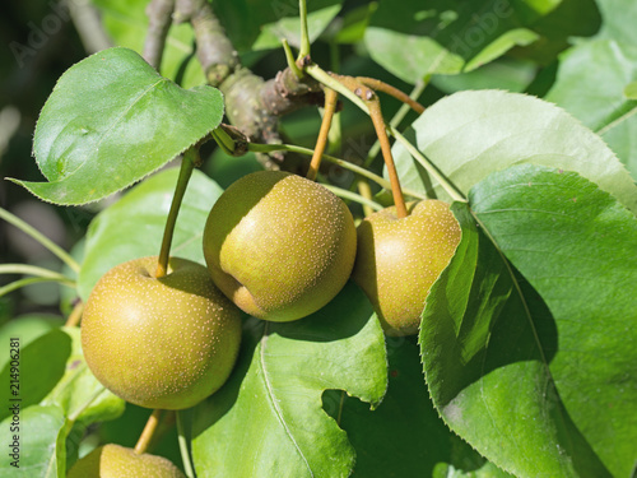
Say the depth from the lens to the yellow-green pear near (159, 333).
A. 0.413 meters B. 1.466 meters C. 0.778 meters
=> A.
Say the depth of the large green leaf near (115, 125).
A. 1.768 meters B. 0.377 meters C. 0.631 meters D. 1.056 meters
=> B.
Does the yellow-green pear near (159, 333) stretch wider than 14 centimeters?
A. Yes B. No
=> B.
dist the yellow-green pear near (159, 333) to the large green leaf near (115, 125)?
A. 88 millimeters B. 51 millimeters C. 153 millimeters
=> A.
